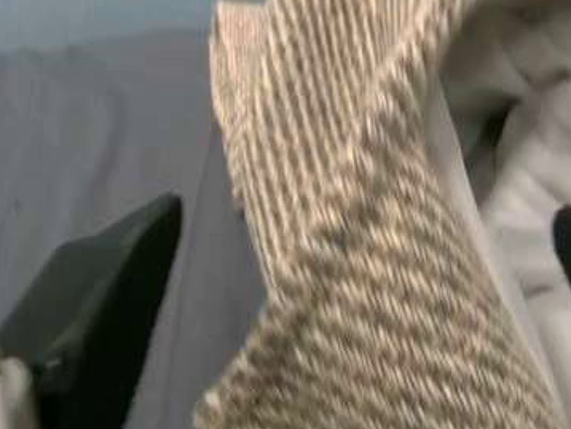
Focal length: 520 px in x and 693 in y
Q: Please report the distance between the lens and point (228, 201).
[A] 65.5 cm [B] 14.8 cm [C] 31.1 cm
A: C
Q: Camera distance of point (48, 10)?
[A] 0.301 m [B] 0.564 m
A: B
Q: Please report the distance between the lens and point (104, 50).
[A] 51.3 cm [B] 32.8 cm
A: A
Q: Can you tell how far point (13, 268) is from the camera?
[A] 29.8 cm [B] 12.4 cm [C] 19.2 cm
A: A
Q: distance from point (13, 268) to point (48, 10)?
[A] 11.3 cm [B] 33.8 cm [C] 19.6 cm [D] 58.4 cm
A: B
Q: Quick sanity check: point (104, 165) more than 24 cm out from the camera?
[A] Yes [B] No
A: A
